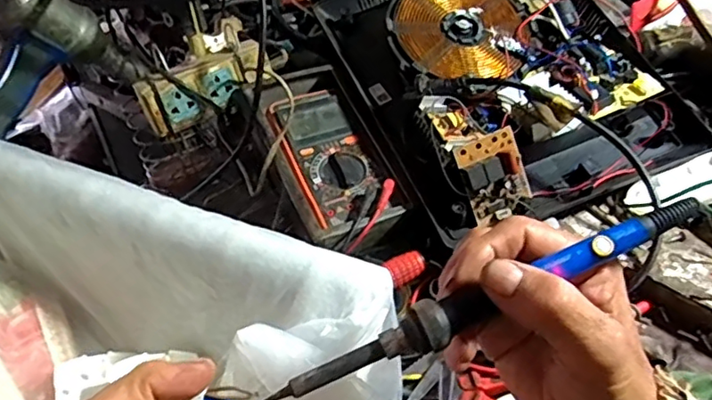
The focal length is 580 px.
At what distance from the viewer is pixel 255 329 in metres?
0.333

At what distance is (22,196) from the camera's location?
0.422 metres

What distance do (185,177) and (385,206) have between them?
0.829 feet

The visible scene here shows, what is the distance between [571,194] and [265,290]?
303mm

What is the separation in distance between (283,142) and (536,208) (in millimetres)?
243

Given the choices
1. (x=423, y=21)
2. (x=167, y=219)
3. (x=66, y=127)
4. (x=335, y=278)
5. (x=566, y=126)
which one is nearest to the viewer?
(x=335, y=278)

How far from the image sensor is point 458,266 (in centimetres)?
25.9

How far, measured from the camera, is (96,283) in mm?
413

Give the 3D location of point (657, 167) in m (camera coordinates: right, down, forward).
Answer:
(0.287, -0.032, 0.531)

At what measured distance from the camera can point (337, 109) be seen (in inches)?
23.42

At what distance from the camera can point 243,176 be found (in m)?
0.652

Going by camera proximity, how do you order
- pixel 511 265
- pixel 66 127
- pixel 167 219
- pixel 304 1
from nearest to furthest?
pixel 511 265 → pixel 167 219 → pixel 304 1 → pixel 66 127

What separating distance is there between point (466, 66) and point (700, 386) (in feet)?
1.277

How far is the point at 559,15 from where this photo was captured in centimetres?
60.4

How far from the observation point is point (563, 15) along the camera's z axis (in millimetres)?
603

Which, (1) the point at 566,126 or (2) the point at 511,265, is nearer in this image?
(2) the point at 511,265

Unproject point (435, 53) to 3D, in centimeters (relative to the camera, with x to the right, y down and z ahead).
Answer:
(8.2, -15.1, 58.0)

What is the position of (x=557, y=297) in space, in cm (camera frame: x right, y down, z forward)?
(8.2, 4.0, 23.2)

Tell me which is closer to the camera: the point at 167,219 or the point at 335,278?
the point at 335,278

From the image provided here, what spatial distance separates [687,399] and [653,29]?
54.4 centimetres

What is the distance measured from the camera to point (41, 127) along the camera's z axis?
1.728 meters

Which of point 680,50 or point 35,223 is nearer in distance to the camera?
point 35,223

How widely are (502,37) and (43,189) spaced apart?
1.449 ft
